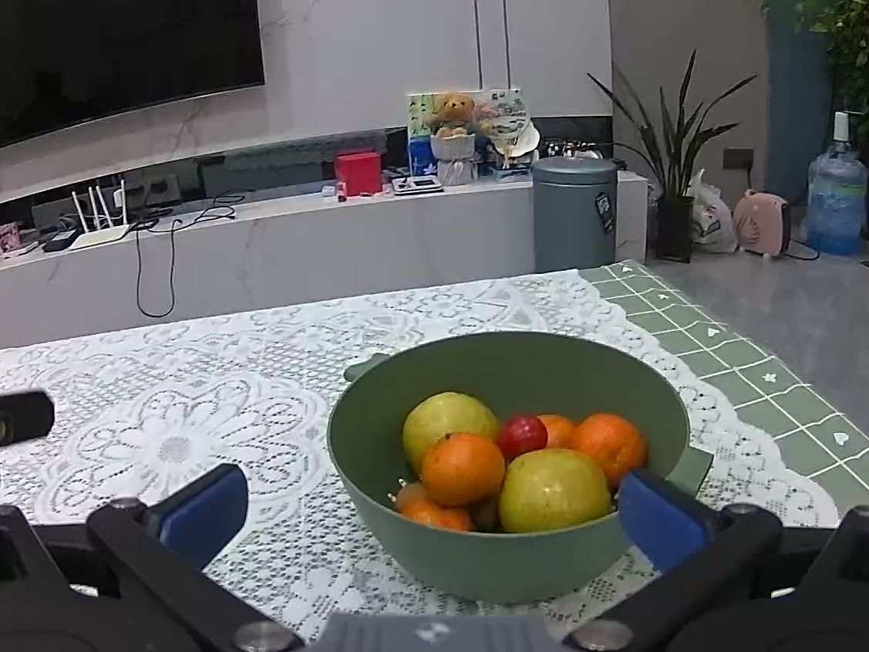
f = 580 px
- Before grasping, the arm should get the grey bin @ 574,190 into the image centre. Should the camera yaw right or left?
(A) right
(B) left
- A
- To drag the grey bin @ 574,190 toward the centre of the photo, which way should it be pulled, left or right?
(A) left
(B) right
- A
